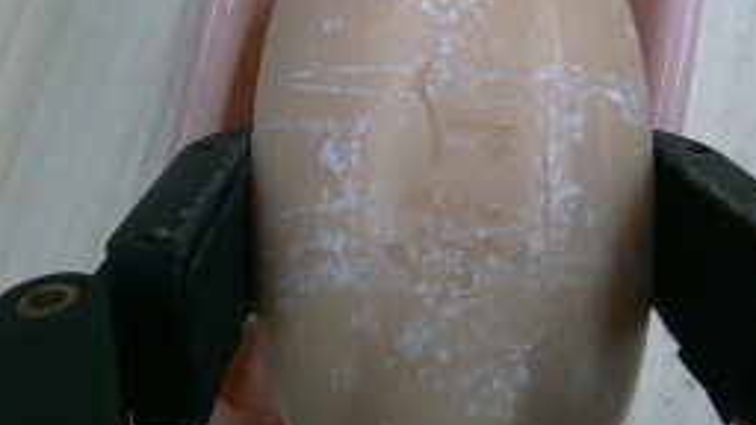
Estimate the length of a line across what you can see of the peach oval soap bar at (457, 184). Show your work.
True span ≈ 5.0 cm
Endpoints: (255, 184), (648, 184)
Span in pixels = 648 - 255 = 393 px
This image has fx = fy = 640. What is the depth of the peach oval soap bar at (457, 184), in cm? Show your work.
Depth = focal length × true span / span in pixels = 640 × 5.0 / 393 = 8.1 cm
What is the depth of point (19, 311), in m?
0.063
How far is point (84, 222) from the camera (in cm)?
14.1
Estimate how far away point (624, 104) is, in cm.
8.1
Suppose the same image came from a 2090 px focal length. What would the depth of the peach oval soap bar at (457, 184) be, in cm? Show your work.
Depth = focal length × true span / span in pixels = 2090 × 5.0 / 393 = 26.6 cm
